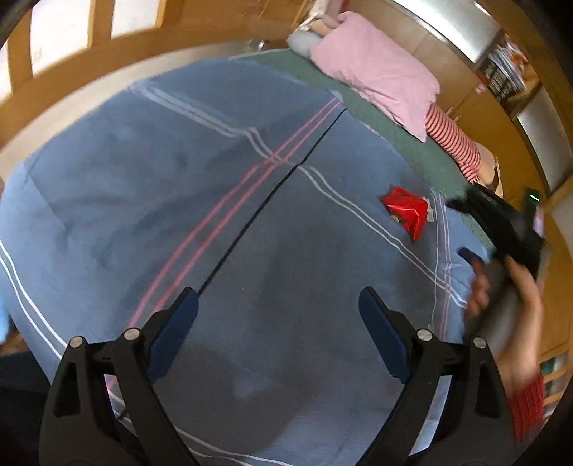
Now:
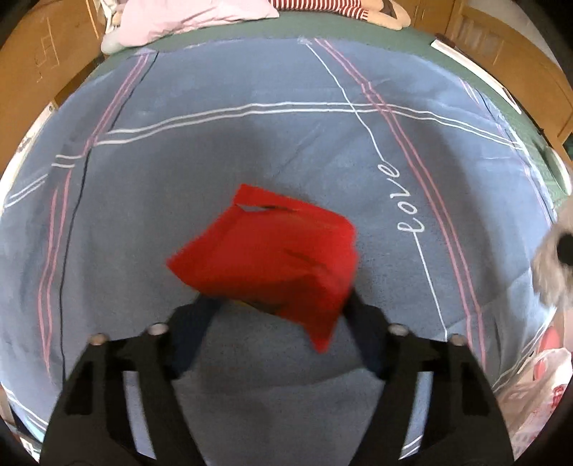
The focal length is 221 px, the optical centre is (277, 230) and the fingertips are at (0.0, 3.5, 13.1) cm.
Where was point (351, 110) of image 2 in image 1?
[434, 281]
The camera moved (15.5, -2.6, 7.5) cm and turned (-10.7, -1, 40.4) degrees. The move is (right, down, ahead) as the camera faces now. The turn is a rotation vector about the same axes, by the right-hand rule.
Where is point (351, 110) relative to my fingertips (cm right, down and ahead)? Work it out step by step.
In image 1: (434, 281)
Lens distortion: too large to triangulate
Depth ≈ 19.2 cm
Right of the camera ≈ 7.6 cm
Down from the camera ≈ -12.3 cm
From the fingertips = (right, down, depth) − fingertips = (7.6, -12.3, 19.2) − (0.0, 3.5, 13.1) = (7.6, -15.8, 6.1) cm
Between the fingers? no
